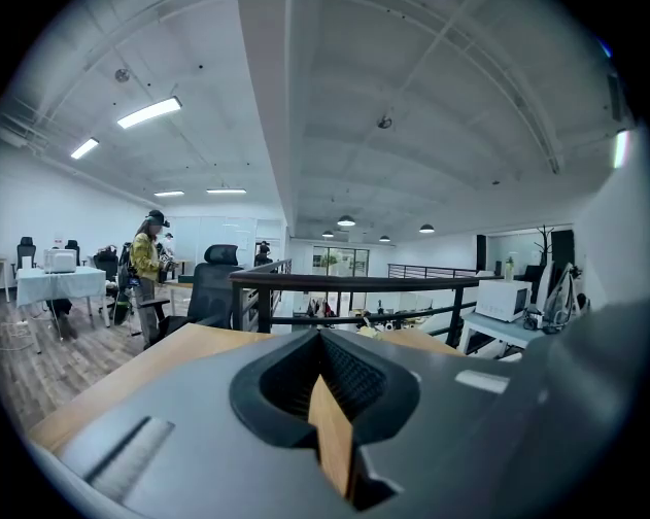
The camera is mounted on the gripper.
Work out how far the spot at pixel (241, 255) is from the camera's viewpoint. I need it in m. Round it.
4.7 m
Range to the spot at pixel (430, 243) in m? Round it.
5.7 m
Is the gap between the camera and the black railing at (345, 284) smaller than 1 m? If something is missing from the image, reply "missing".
Yep
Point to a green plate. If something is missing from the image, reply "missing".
missing
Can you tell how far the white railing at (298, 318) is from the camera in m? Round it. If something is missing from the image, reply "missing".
missing
